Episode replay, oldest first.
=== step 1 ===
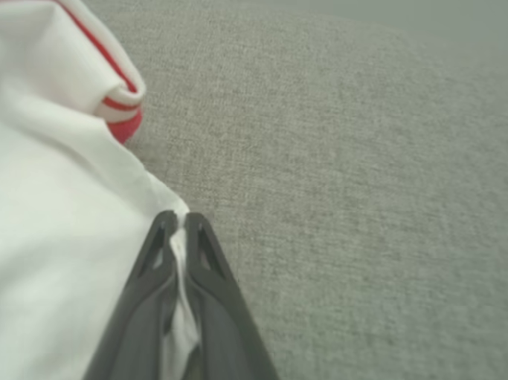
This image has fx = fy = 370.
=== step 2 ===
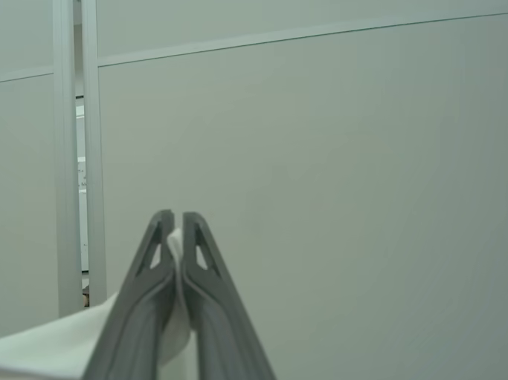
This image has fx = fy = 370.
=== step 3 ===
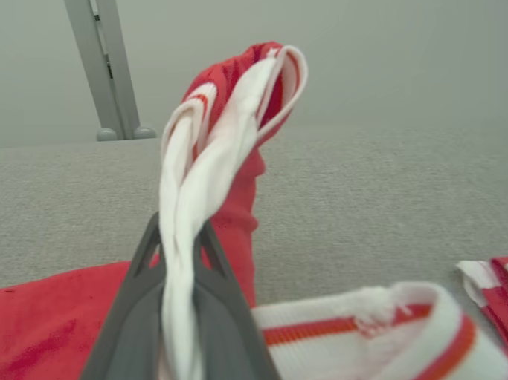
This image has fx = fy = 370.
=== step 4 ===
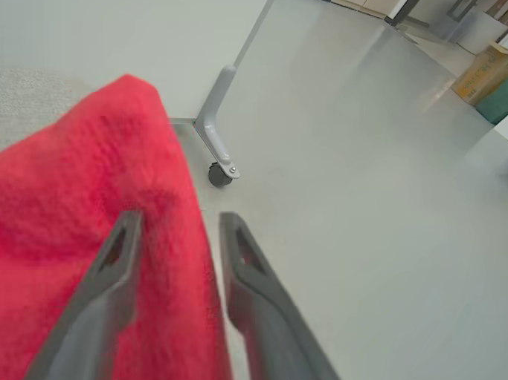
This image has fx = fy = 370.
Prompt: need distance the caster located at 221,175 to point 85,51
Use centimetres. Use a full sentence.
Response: The Euclidean distance from the caster located at 221,175 to point 85,51 measures 36.9 cm.

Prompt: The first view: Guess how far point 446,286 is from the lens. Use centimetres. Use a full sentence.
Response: The distance between the lens and point 446,286 is 11.3 cm.

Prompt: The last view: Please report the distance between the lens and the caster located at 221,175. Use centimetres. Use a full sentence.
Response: From the lens, the caster located at 221,175 is about 80.3 cm away.

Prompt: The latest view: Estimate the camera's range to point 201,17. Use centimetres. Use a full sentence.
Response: Point 201,17 has a depth from the camera of 68.9 cm.

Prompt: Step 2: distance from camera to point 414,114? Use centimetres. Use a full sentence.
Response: The distance from the camera to point 414,114 is 63.7 cm.

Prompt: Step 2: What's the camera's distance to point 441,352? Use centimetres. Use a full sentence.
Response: Looking through the camera, point 441,352 is about 59.0 cm away.

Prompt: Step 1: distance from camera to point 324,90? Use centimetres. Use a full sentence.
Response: From where the picture was taken, point 324,90 is about 16.5 cm away.

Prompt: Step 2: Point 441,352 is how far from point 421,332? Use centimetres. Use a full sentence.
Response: The direct distance between point 421,332 and point 441,352 works out to 3.8 cm.

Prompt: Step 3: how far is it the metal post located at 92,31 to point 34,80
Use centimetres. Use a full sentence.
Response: The distance of the metal post located at 92,31 from point 34,80 is about 14.0 cm.

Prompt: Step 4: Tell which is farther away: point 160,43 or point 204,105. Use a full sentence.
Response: Between point 160,43 and point 204,105, the greater distance from the camera belongs to point 204,105.

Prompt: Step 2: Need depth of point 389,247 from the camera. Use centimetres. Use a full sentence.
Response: Measured from the camera, point 389,247 is 61.0 cm away.

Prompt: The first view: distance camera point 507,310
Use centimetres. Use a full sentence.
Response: The image puts point 507,310 at a depth of 11.3 cm.

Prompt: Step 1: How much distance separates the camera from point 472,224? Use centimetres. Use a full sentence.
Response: Measured from the camera, point 472,224 is 13.1 cm away.

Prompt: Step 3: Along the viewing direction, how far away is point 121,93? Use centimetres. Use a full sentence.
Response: Point 121,93 appears at a camera distance of 60.4 cm.

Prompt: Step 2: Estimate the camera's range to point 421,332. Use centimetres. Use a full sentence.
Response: The image puts point 421,332 at a depth of 59.2 cm.

